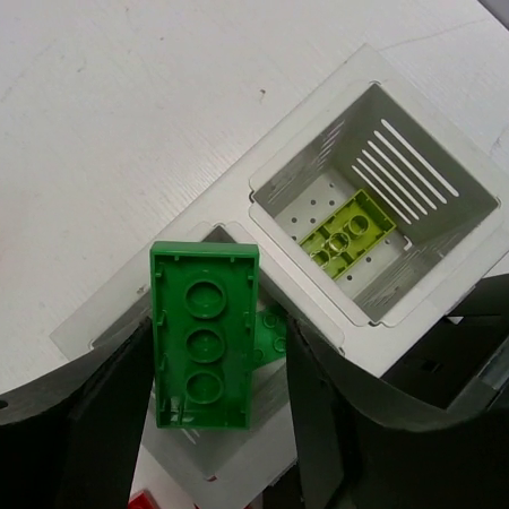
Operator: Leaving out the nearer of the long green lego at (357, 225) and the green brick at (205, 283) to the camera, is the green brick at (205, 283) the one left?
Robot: No.
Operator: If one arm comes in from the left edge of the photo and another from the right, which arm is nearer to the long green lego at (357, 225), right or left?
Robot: Right.
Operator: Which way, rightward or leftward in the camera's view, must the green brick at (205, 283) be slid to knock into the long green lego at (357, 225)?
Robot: Rightward.
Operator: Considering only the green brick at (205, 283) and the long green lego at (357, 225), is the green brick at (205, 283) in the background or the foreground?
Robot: The foreground.
